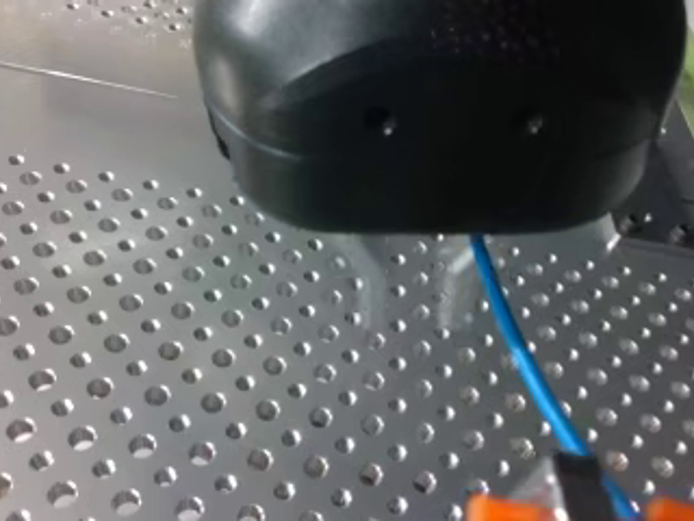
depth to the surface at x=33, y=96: 34.1 centimeters
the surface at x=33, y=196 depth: 29.6 centimeters
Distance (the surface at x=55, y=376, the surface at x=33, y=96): 16.9 centimeters
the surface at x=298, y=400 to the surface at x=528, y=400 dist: 9.6 centimeters
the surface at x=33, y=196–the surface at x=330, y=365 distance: 15.2 centimeters
